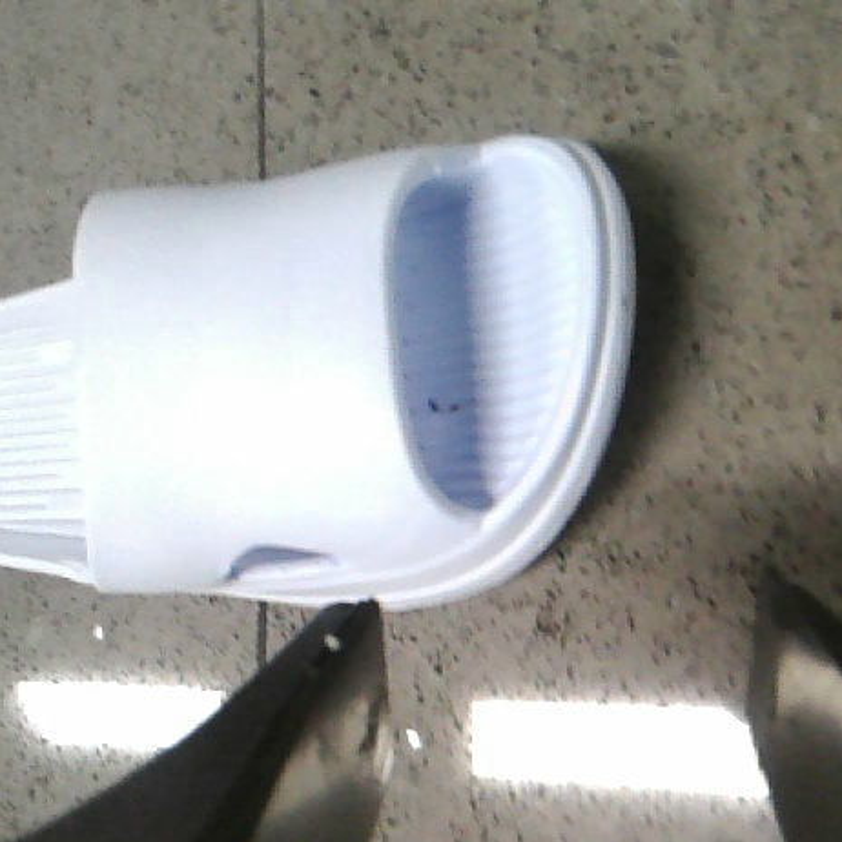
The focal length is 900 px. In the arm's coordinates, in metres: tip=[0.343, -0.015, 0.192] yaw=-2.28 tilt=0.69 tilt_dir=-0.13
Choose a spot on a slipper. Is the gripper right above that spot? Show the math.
Slipper: pixel (330, 383)
Spot straight below the gripper: (731, 635)
Gap right in the image ≈ -0.068 m
Gap up in the image ≈ 0.053 m
Image right, in the arm's axes = (cos(yaw), sin(yaw)) = (cos(-2.28), sin(-2.28)) = (-0.651, -0.759)
Image up, in the arm's axes = (-sin(yaw), cos(yaw)) = (0.759, -0.651)
Move = gap right * image right + gap up * image up = -0.068 * (-0.651, -0.759) + 0.053 * (0.759, -0.651) = (0.084, 0.017) m
Goal = tip + move = (0.343, -0.015) + (0.084, 0.017) = (0.427, 0.002) m
Distance to move = sqrt(0.084^2 + 0.017^2) = 0.086 m
Lined up (within 0.02 m)? 0.086 >= 0.02, so no
